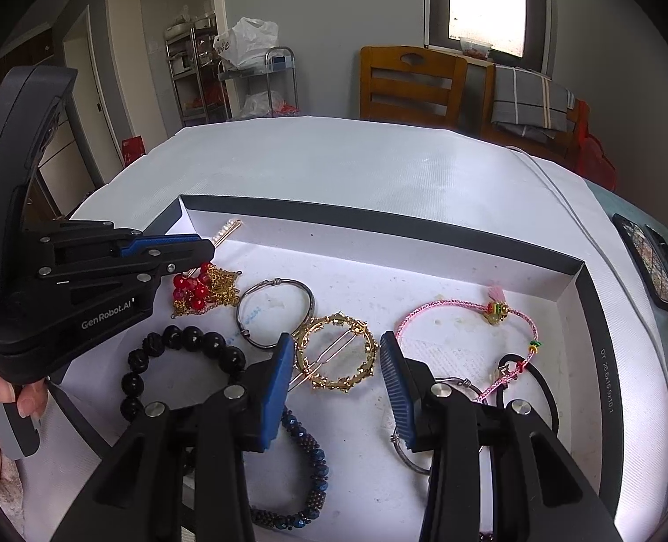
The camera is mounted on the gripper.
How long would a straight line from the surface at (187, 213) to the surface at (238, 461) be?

I'd say 7.5 inches.

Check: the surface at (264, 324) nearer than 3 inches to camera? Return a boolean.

false

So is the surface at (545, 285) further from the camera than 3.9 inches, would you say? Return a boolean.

true

